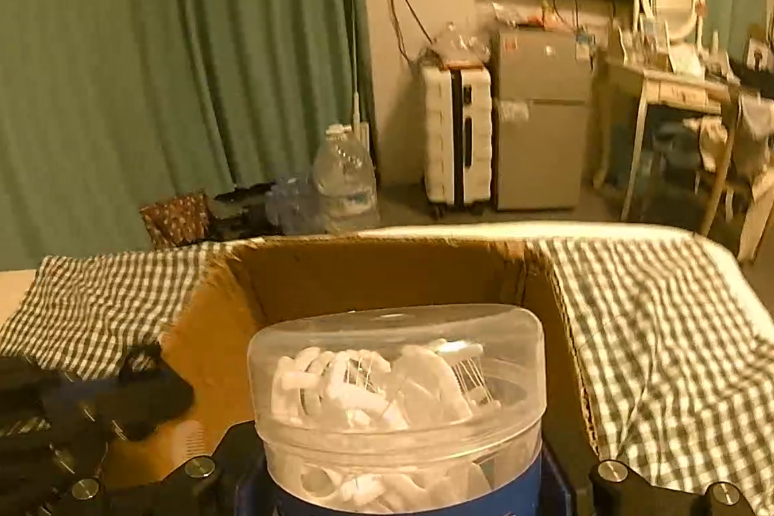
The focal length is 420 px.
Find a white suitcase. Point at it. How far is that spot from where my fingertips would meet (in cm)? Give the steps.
Where the fingertips would meet: at (408, 394), depth ~ 12.9 cm
White suitcase: at (458, 96), depth ~ 147.7 cm
Ahead = object depth - fingertip depth = 147.7 - 12.9 = 134.8 cm
Right of the fingertips ~ 20.0 cm
Down from the fingertips ~ -73.5 cm
Distance = sqrt(ahead**2 + right**2 + down**2) = sqrt(134.8**2 + 20.0**2 + (-73.5)**2) = 154.8 cm
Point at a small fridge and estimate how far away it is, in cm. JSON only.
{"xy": [543, 72], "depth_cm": 143.1}
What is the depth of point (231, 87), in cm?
184.2
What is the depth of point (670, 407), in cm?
30.2
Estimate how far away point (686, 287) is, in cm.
41.4
